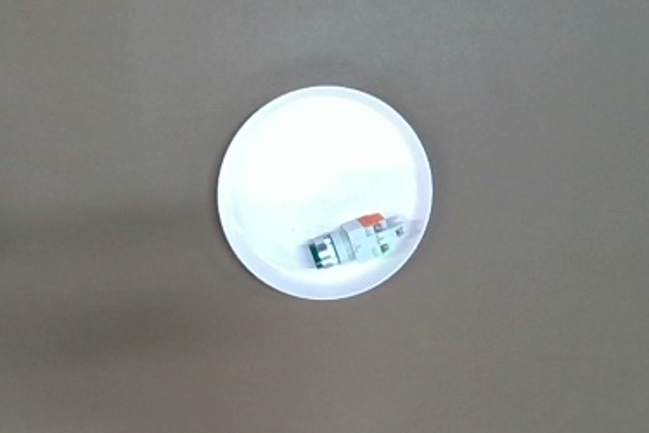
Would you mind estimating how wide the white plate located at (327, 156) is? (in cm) approx. 18.5 cm
